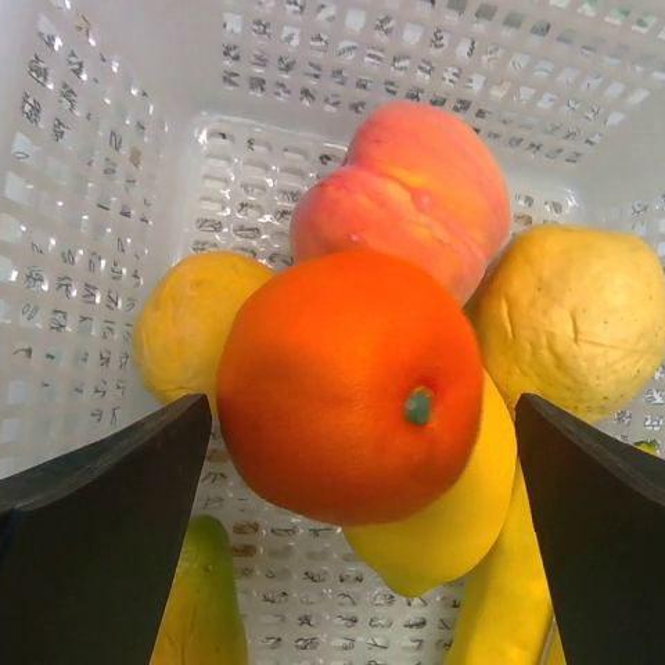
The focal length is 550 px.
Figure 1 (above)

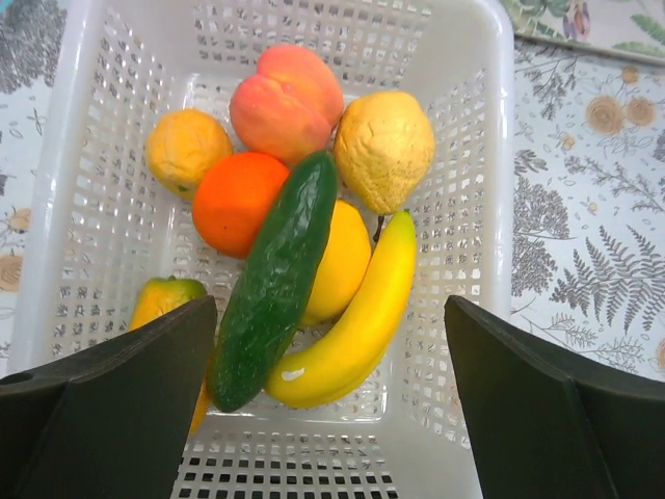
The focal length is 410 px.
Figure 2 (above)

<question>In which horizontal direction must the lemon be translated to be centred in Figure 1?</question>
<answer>left</answer>
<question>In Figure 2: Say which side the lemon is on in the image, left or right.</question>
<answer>left</answer>
